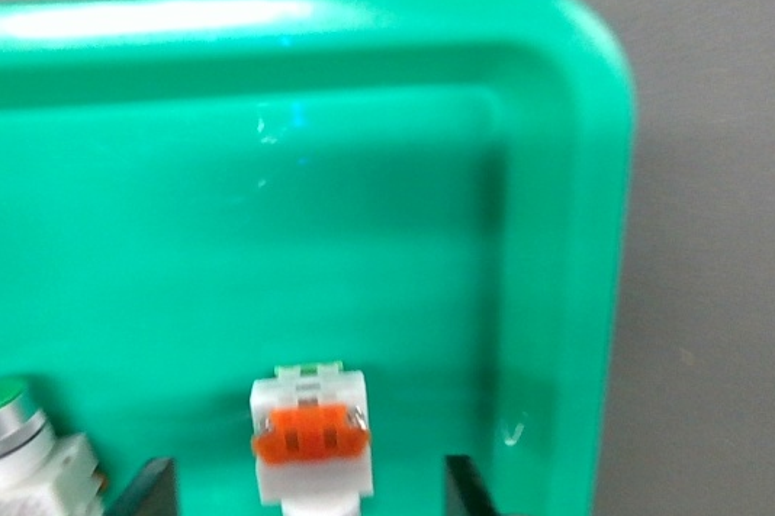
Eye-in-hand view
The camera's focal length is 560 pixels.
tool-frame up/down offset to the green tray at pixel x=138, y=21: 0.129 m up
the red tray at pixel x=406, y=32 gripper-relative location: not in view
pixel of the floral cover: not found
